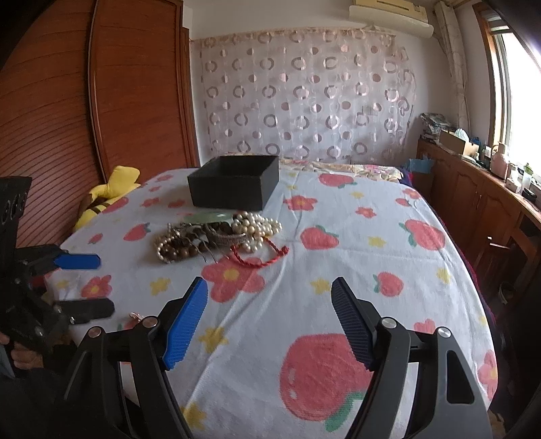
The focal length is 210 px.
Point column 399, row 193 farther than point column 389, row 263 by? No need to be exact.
About 0.16 m
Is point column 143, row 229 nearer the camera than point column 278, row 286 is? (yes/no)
No
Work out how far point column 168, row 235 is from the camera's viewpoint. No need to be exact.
About 0.26 m
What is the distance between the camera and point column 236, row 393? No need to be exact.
About 0.11 m
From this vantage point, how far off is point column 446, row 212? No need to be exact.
About 1.20 m
